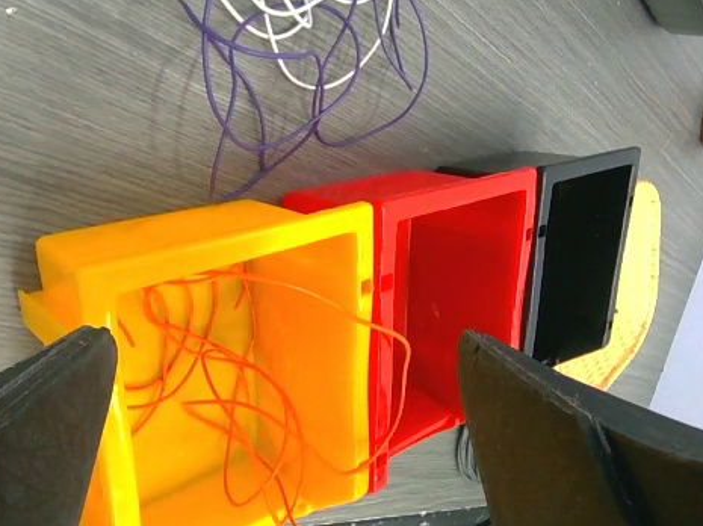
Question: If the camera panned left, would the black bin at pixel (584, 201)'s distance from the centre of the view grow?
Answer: yes

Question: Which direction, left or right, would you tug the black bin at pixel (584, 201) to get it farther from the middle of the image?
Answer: right

